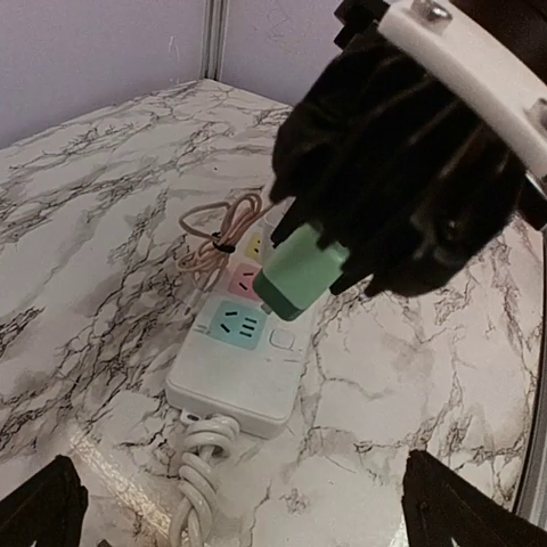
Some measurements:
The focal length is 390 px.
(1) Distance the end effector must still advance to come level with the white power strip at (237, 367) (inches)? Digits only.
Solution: 5.1
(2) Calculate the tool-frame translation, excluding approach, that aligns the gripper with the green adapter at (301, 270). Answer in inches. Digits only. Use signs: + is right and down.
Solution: 0.9, -1.1
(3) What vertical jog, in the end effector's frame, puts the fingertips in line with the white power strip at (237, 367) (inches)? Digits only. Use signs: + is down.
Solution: 2.3
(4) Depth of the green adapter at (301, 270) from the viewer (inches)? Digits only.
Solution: 6.1
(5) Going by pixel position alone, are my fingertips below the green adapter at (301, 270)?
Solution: yes
